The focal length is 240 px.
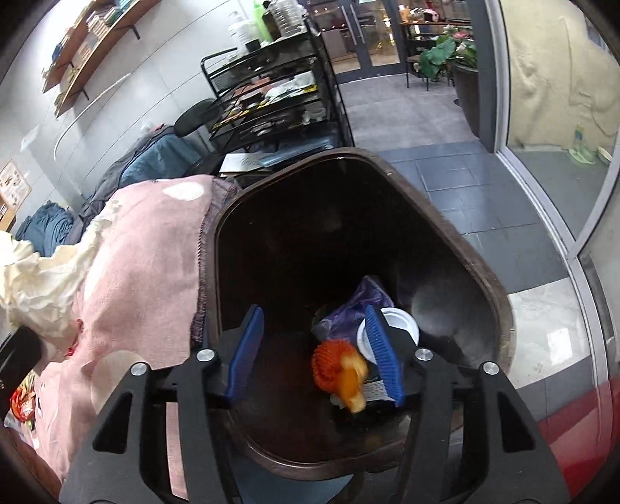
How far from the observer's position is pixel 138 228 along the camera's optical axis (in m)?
0.232

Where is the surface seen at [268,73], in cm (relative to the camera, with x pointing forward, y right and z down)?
(54.1, -13.2, -51.1)

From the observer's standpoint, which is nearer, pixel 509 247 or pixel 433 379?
pixel 433 379

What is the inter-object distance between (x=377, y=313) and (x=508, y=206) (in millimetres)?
1193

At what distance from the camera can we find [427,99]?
6.767 ft

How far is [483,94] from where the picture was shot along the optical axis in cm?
86.8

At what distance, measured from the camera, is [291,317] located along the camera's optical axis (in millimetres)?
393

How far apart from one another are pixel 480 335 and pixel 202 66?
869 millimetres

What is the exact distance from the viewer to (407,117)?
74.23 inches

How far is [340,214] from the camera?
1.082 feet

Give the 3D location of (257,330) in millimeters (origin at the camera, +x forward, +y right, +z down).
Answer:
(102, -26, 36)

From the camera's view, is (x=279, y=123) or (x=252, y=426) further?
(x=279, y=123)

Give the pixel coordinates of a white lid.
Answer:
[403, 322]

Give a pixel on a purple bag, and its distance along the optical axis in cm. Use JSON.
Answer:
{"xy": [357, 306], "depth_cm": 40.7}

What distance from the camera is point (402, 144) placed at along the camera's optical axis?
159.9 cm

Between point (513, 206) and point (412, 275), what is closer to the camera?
point (412, 275)

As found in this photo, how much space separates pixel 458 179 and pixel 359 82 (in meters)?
3.078

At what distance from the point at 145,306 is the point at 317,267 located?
0.913 ft

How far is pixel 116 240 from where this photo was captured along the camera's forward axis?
0.217 metres
